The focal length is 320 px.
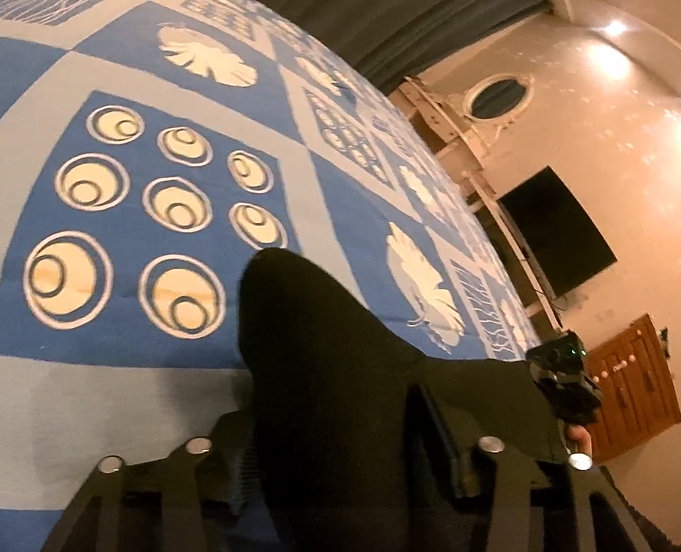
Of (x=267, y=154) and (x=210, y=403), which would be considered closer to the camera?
(x=210, y=403)

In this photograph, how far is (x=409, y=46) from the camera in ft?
7.49

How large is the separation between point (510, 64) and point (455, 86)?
24.58 inches

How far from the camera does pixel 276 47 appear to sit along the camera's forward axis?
0.47 metres

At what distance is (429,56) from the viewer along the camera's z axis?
94.26 inches

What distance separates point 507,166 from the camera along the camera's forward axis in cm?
210.7

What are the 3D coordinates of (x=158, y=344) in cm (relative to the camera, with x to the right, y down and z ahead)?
(-6.0, 2.1, 9.0)

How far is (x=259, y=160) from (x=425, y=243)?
0.808ft

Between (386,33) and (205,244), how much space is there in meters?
2.98

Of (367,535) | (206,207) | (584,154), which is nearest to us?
(367,535)

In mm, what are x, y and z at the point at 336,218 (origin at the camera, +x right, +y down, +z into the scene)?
(-3, -43, 237)

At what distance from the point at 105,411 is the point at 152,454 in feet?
0.06

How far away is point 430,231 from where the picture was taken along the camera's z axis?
440 millimetres

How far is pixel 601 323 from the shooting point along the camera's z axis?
147.9 cm

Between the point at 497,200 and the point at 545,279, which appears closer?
the point at 545,279

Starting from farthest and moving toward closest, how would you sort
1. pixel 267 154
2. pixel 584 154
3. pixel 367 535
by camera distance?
pixel 584 154 → pixel 267 154 → pixel 367 535

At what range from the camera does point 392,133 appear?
2.487ft

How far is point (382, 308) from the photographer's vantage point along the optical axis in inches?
8.30

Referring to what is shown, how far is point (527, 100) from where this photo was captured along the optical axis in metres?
2.02

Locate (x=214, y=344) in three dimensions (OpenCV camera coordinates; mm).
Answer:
(-46, 24, 107)

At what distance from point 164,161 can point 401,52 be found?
3.04m

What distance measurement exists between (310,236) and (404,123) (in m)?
1.26

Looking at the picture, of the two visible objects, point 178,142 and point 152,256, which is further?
point 178,142
